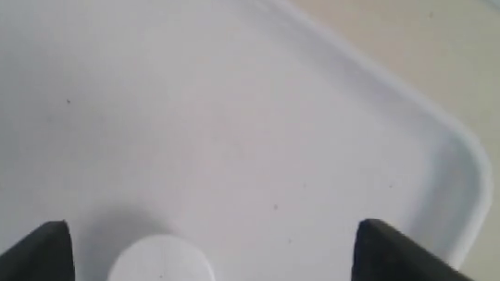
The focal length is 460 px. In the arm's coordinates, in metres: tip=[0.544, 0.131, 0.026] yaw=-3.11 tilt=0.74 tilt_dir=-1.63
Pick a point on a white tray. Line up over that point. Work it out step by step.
White tray: pixel (193, 62)
Going straight down, the gripper lands at: (193, 274)
Error right in the image ≈ -0.002 m
Error up in the image ≈ 0.106 m
Image right, in the arm's axes = (cos(yaw), sin(yaw)) = (cos(-3.11), sin(-3.11)) = (-1.000, -0.032)
Image up, in the arm's axes = (-sin(yaw), cos(yaw)) = (0.032, -1.000)
Move = error right × image right + error up × image up = -0.002 × (-1.000, -0.032) + 0.106 × (0.032, -1.000) = (0.005, -0.106) m
Target = tip + move = (0.544, 0.131) + (0.005, -0.106) = (0.549, 0.025) m
Length of the move = √(0.005² + (-0.106)²) = 0.106 m
Lined up before moving (within 0.02 m)? 0.106 ≥ 0.02, so no
